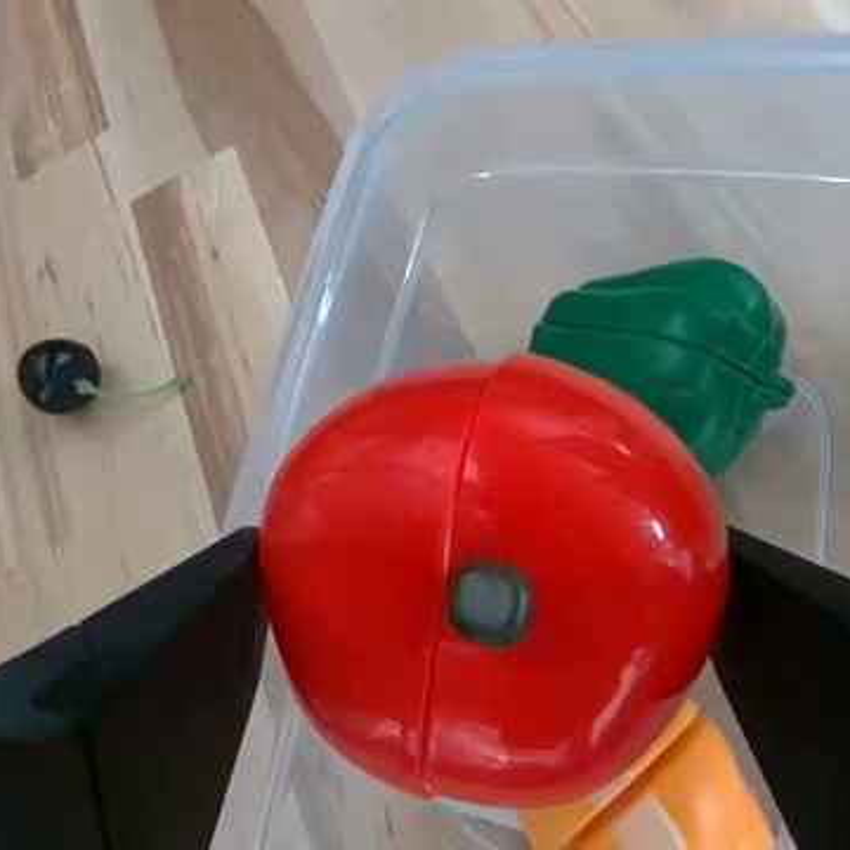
**After mirroring the image top-to-bottom, is the green toy pepper located at (664, 350) on the left or right side?**
right

**After img = np.flipud(img), which side of the green toy pepper located at (664, 350) is the red toy tomato located at (489, 600) on, right or left?**
left

**Does the red toy tomato located at (489, 600) fall short of being as close to the camera as the green toy pepper located at (664, 350)?**
no

